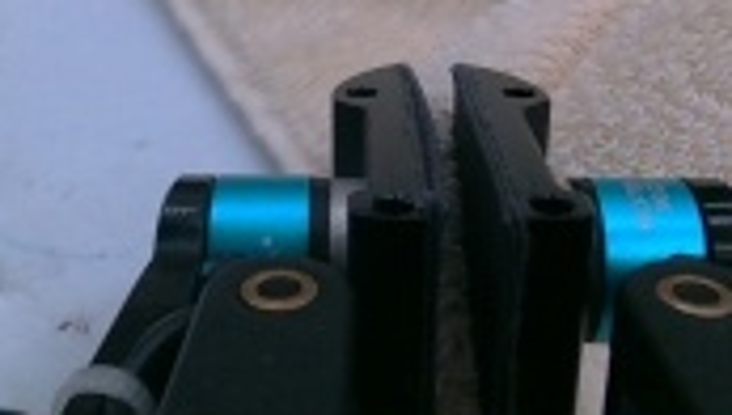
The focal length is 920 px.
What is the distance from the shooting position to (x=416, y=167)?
0.297ft

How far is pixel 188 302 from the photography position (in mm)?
80

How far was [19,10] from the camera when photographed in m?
0.169

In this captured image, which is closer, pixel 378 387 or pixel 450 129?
pixel 378 387

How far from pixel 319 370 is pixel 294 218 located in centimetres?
2.5

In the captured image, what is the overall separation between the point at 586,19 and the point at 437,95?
0.033 m

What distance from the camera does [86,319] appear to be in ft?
0.471

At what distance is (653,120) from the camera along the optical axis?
13.8 centimetres

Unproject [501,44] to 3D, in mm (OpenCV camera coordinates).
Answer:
(23, -28, 153)

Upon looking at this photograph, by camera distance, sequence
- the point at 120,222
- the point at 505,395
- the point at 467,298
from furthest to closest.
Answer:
the point at 120,222 → the point at 467,298 → the point at 505,395

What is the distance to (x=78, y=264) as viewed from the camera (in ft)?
0.483

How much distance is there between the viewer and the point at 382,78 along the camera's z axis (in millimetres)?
120

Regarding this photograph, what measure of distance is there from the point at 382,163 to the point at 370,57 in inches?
3.09

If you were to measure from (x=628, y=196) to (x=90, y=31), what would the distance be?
0.114 m

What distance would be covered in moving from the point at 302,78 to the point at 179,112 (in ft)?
0.074

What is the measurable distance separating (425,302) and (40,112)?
0.331 ft

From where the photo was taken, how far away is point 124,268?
0.483ft

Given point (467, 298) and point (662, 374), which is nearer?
point (662, 374)

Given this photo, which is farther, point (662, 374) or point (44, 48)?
point (44, 48)

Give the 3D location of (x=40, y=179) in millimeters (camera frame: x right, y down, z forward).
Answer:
(-55, -5, 153)

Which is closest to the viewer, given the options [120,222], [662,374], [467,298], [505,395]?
[662,374]

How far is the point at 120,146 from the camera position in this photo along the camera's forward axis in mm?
157

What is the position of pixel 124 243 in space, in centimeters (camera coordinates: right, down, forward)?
(-3.9, 0.6, 14.9)
